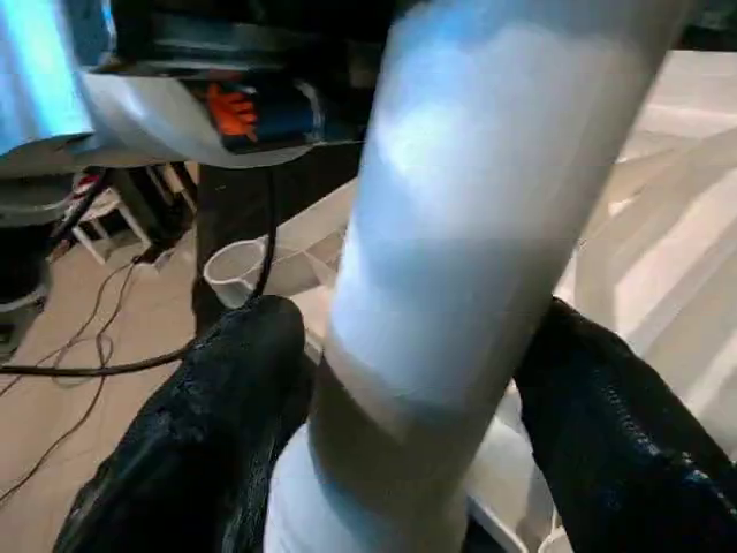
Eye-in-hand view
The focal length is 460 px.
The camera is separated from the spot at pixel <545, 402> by 8 centimeters.
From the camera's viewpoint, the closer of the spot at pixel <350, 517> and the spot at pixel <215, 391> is the spot at pixel <215, 391>.
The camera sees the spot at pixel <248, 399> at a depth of 7 centimeters.
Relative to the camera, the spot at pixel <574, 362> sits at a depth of 8 centimeters.
